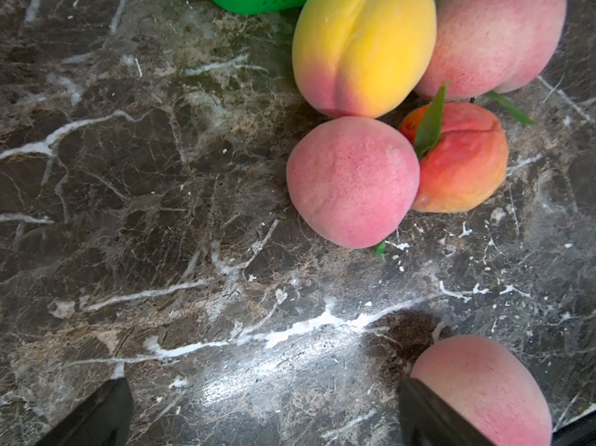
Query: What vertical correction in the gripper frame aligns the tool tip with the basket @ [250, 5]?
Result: up 5.3in
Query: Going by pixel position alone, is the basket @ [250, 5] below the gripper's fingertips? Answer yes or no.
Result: no
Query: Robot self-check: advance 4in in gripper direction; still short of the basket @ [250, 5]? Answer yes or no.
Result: yes
